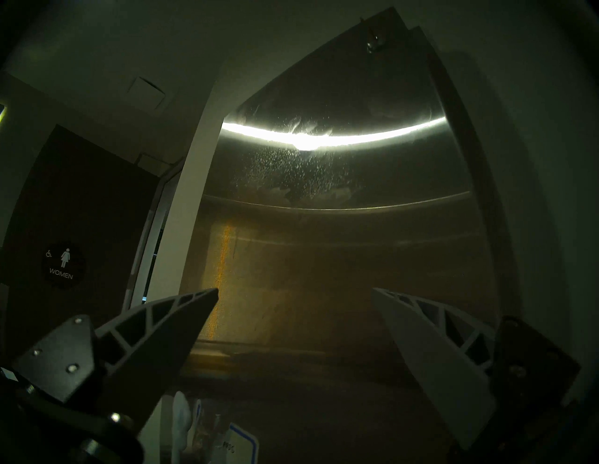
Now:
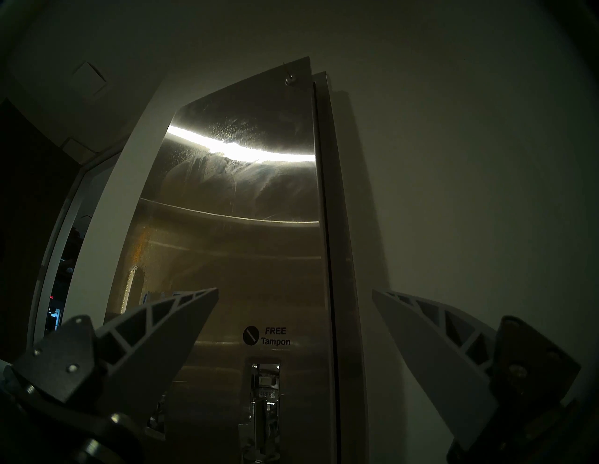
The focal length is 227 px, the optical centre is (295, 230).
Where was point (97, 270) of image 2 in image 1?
hidden
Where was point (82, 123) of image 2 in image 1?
[151, 138]
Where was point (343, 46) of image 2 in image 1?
out of view
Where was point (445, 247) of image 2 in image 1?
out of view
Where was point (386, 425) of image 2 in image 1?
out of view
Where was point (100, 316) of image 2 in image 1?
hidden
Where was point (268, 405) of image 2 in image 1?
out of view
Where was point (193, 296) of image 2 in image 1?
on the gripper
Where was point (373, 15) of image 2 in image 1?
out of view
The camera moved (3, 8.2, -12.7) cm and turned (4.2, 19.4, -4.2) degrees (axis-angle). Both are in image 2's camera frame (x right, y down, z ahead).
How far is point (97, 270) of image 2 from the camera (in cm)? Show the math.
In image 1: hidden, so can't triangulate
Depth ≈ 40.1 cm
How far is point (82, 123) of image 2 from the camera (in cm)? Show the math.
In image 1: (151, 138)
Lens distortion: too large to triangulate
Depth ≈ 130.5 cm
